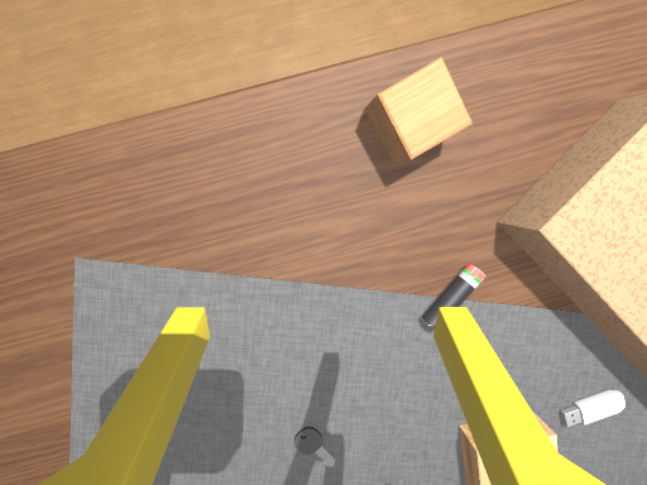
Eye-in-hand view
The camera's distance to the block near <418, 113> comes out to 198 mm.
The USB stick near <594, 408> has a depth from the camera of 273 mm.
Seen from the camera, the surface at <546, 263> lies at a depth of 243 mm.
